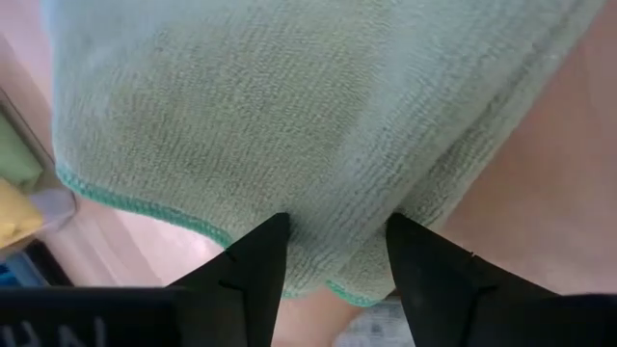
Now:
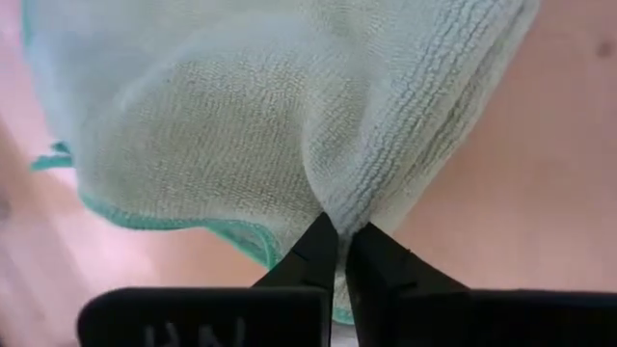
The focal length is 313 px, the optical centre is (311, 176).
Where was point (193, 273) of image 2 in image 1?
hidden
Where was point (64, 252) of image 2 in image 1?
[126, 236]
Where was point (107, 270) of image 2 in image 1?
[164, 251]
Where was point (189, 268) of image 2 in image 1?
hidden
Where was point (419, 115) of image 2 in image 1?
moved
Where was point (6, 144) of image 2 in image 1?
hidden
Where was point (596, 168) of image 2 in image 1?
out of view
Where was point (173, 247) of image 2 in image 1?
hidden
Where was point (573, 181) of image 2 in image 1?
out of view
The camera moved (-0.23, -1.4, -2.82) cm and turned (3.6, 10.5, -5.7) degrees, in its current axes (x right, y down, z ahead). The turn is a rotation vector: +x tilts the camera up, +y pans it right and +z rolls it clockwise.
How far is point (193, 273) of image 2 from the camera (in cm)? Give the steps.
In image 1: hidden, so can't triangulate
Estimated depth ≈ 19.3 cm
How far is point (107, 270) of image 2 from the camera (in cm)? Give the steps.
In image 1: (164, 251)
Lens distortion: small
With the camera's turn undone = (164, 251) rotated by (-3.6, -10.5, 5.7) degrees = (74, 262)
Disparity in x = 74 − 107 = -33 px
Pixels from centre = 74 − 311 = -237 px
Depth = (focal length × move right − pixels from centre × move ahead) / disparity = (313 × (-0.23) − (-237) × (-2.82)) / (-33) = (-71.99 − 668.34) / (-33) = -740.33 / (-33) = 22.4 cm
